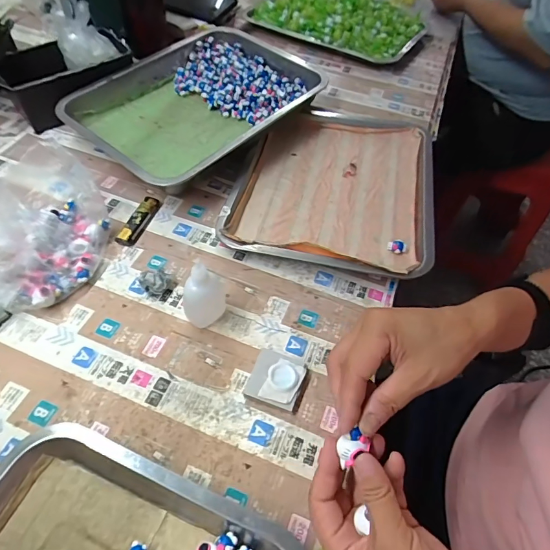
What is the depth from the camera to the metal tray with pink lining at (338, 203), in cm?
55.1
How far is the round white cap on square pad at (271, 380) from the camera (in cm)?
37.8
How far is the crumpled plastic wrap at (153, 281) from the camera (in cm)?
44.1
